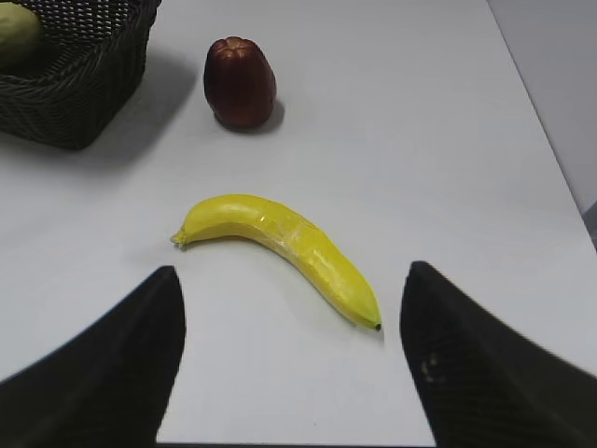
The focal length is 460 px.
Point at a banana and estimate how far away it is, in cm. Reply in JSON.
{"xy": [256, 218], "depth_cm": 36.6}
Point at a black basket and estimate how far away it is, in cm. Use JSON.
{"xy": [61, 98], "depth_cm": 35.7}
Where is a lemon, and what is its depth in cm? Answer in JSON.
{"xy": [20, 22], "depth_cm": 45.4}
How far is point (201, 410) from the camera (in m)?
0.306
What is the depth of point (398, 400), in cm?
31.6
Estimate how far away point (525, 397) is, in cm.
6.5
